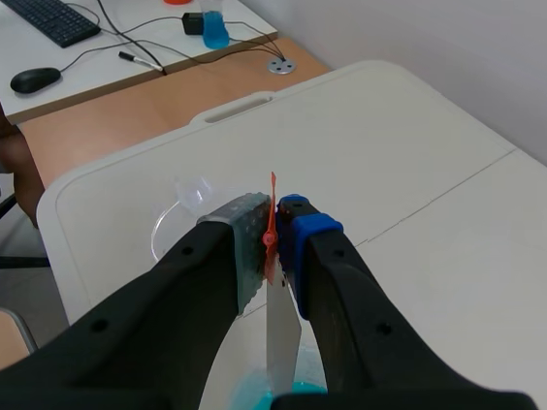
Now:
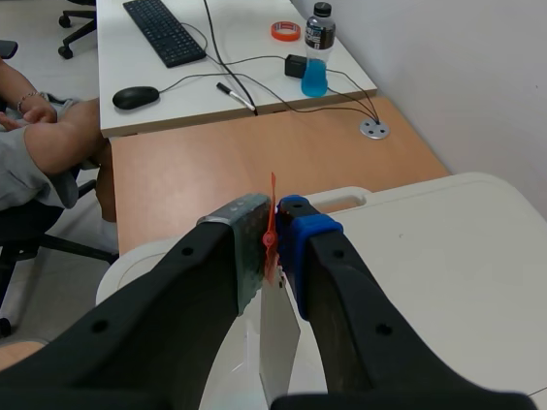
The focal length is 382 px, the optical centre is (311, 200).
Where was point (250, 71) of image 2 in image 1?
[150, 35]
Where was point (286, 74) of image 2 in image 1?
[187, 33]
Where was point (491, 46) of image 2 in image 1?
out of view
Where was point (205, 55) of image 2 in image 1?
[99, 30]
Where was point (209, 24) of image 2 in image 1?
[96, 0]
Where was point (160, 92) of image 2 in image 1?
[61, 71]
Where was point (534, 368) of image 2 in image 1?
[433, 189]
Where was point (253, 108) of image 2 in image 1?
[161, 68]
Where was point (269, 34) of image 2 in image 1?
[161, 0]
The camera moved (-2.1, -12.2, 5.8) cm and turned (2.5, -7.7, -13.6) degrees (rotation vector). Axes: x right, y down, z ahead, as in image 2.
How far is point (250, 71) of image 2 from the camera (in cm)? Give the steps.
In image 1: (150, 35)
Lens distortion: small
With the camera's turn undone = (150, 35) rotated by (-2.5, 7.7, 13.6) degrees = (248, 35)
Disparity in y = 35 - 71 = -36 px
Pixels from centre = 35 - 200 = -165 px
Depth = (focal length × move down - pixels from centre × move ahead) / disparity = (382 × (-12.2) - (-165) × 5.8) / (-36) = (-4660.4 - (-957)) / (-36) = -3703.4 / (-36) = 102.9 cm
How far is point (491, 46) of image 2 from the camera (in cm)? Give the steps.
In image 1: out of view, so can't triangulate
Depth ≈ 66.4 cm
